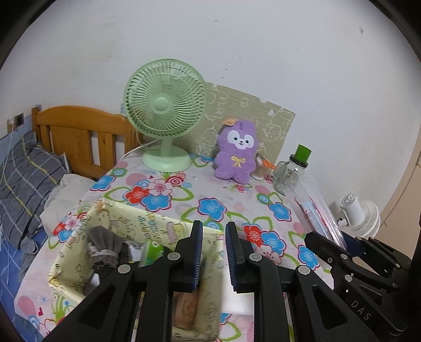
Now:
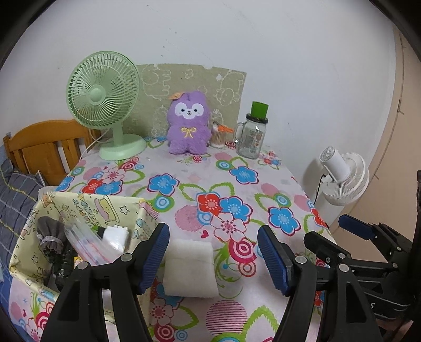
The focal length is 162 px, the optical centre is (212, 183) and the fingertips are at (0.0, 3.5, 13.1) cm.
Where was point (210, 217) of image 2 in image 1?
[254, 247]
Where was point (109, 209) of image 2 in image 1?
[181, 234]
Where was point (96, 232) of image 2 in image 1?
[163, 252]
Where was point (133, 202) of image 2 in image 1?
[211, 232]
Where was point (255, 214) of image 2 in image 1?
[288, 250]
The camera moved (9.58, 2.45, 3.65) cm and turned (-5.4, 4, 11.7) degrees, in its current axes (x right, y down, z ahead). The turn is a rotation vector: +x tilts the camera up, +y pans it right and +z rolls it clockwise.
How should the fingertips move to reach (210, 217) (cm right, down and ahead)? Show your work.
In image 1: (254, 247)
Lens distortion: too large to triangulate
Depth by eye ≈ 30.7 cm
Right of the camera ≈ -0.2 cm
Down from the camera ≈ 6.4 cm
Offset = (right, down, depth) − fingertips = (-0.2, 6.4, 30.7) − (0.0, 3.5, 13.1) = (-0.2, 2.9, 17.6) cm
Between the fingers? no
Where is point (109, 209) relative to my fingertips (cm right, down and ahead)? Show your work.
In image 1: (181, 234)
Lens distortion: too large to triangulate
Depth by eye ≈ 19.1 cm
Right of the camera ≈ -14.3 cm
Down from the camera ≈ 3.6 cm
Offset = (right, down, depth) − fingertips = (-14.3, 3.6, 19.1) − (0.0, 3.5, 13.1) = (-14.3, 0.1, 6.0) cm
Between the fingers? no
